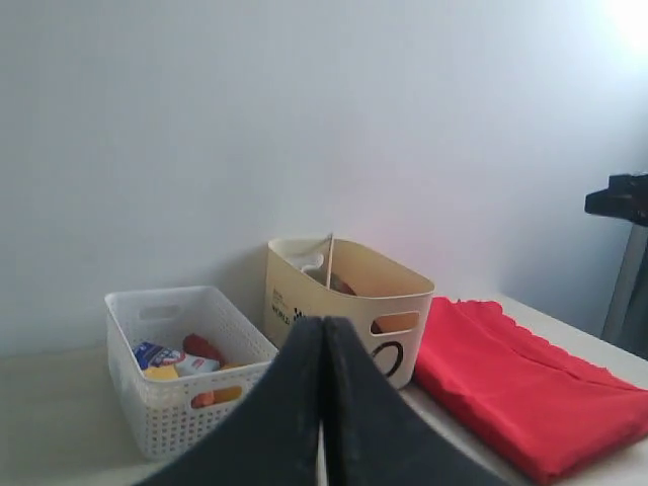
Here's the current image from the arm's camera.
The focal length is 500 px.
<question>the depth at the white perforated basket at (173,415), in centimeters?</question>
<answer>Its depth is about 46.8 centimeters.</answer>
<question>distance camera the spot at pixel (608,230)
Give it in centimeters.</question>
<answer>Somewhere near 125.4 centimeters.</answer>
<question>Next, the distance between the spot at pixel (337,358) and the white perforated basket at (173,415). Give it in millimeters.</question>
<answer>Roughly 430 millimeters.</answer>
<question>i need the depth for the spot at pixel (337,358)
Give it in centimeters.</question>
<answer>Close to 9.4 centimeters.</answer>
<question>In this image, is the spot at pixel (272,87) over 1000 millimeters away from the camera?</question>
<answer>No</answer>
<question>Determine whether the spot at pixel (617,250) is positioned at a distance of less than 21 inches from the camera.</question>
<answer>No</answer>
